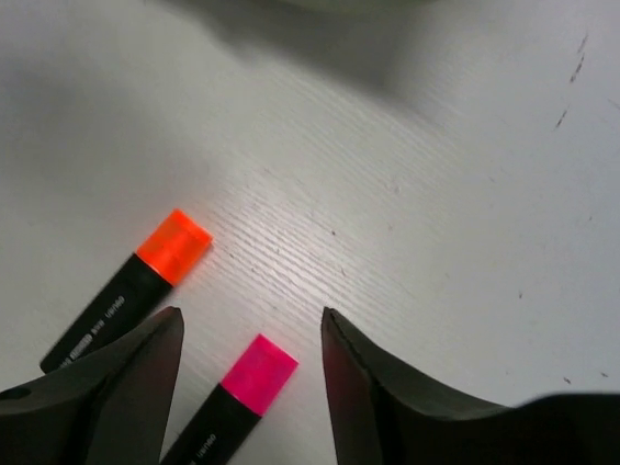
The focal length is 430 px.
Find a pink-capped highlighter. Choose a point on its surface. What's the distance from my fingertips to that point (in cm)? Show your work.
Where the fingertips would meet: at (250, 317), depth ~ 14.9 cm
Pink-capped highlighter: at (248, 389), depth ~ 20.8 cm
Ahead = object depth - fingertip depth = 20.8 - 14.9 = 5.9 cm
Right of the fingertips ~ -0.4 cm
Down from the fingertips ~ 4.2 cm
Total distance = sqrt(ahead**2 + right**2 + down**2) = sqrt(5.9**2 + (-0.4)**2 + 4.2**2) = 7.3 cm
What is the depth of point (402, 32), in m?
0.260
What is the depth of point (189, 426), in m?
0.209
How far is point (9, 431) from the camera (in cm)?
5.1
